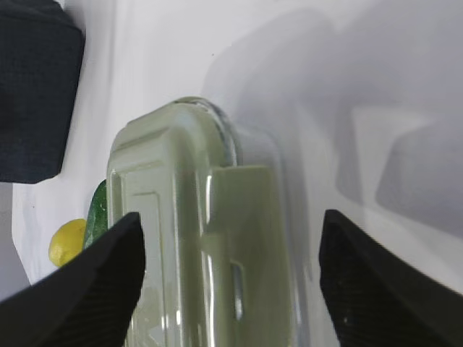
the fruit at (x=67, y=242) side relative to gripper (left/right)	left
lateral correction for the lunch box at (x=196, y=239)	left
remaining stroke from the fingertips to the fruit at (x=67, y=242)	21 cm
